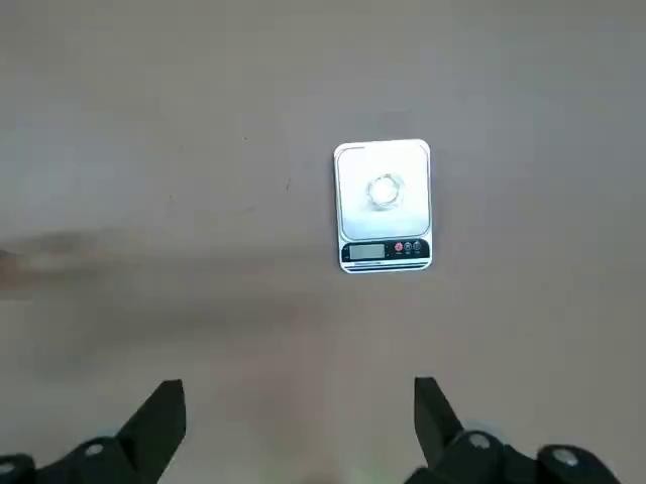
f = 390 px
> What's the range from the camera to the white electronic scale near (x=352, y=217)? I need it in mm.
About 604 mm
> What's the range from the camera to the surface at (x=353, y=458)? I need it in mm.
About 691 mm
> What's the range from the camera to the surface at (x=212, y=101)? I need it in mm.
About 612 mm
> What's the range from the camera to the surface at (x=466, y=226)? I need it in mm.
About 633 mm
